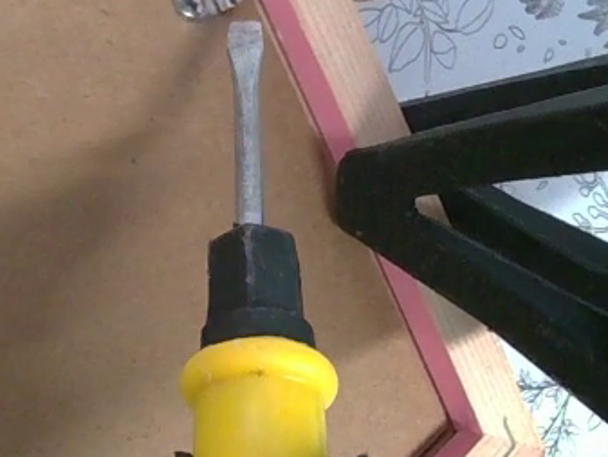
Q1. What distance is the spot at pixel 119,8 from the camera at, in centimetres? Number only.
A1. 13.3

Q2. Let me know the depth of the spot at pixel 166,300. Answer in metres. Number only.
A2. 0.132

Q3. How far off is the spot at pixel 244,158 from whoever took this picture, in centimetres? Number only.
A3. 11.6

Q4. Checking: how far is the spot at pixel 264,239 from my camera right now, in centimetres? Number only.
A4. 10.2

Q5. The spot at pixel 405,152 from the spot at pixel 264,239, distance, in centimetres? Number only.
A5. 4.5

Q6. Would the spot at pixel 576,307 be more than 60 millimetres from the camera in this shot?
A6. Yes.

